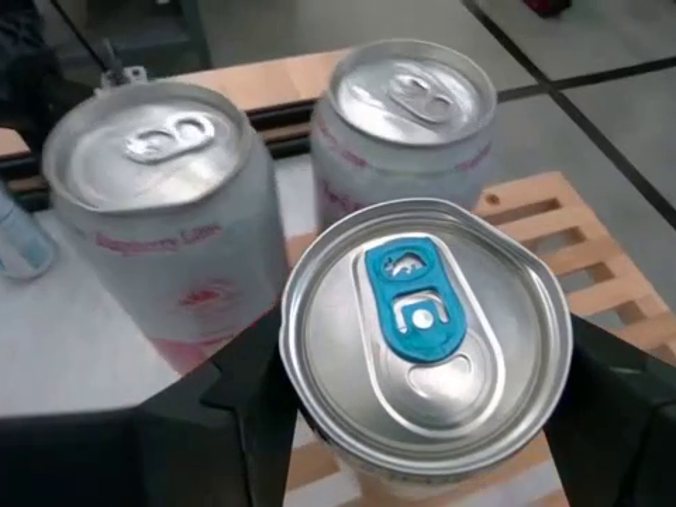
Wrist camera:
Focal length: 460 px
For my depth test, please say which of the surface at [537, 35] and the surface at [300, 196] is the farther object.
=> Farther: the surface at [537, 35]
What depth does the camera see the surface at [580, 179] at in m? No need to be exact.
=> The camera is 1.58 metres from the surface at [580, 179].
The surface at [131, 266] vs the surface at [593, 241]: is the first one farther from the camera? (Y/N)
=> N
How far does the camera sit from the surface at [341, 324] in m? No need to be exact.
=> About 0.09 metres from the camera.
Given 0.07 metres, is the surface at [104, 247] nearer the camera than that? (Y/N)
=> N
